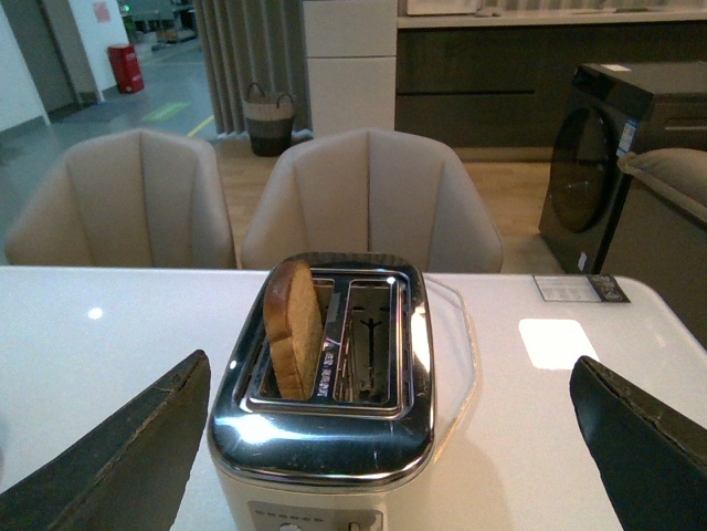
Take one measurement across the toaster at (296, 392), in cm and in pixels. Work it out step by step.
True span ≈ 15.2 cm
Edge pixels: (218, 392), (434, 392)
Span in the image = 434 − 218 = 216 px
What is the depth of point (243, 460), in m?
0.266
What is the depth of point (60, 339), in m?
0.642
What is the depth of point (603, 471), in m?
0.089
